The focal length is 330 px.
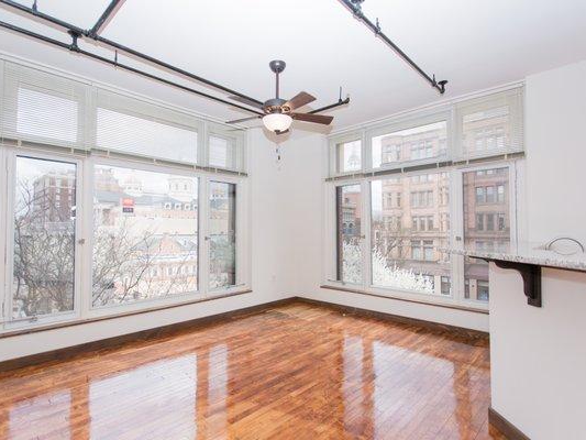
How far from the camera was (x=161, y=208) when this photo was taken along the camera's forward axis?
4.43 metres

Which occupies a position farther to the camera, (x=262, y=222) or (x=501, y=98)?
(x=262, y=222)

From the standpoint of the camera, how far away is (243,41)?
303cm

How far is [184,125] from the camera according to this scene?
182 inches

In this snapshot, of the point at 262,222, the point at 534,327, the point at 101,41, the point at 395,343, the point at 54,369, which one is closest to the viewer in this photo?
the point at 534,327

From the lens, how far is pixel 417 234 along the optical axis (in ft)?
15.8

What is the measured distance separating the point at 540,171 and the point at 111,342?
5.29 meters

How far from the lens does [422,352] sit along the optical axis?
3655mm

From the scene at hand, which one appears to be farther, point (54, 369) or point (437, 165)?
point (437, 165)

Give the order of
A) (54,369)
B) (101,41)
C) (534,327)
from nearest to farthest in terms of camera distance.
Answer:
1. (534,327)
2. (101,41)
3. (54,369)

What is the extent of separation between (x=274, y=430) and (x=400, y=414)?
0.96m

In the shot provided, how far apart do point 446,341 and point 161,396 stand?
3.26 metres

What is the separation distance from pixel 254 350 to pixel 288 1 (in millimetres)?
3436

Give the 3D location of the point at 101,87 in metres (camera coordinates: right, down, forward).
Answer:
(-2.26, -1.57, 3.83)

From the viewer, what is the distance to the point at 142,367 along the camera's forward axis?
10.7 feet

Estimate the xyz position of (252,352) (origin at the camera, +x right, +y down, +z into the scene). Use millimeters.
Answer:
(-460, 1495, 3667)

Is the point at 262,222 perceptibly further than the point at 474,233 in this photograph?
Yes

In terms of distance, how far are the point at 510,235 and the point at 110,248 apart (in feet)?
16.0

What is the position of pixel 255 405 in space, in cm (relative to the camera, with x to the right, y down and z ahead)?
(-30, 147, 258)

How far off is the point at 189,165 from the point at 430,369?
3885 mm

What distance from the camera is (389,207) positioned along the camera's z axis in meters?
5.10

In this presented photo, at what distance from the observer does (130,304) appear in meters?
4.08

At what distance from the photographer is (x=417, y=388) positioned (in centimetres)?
284
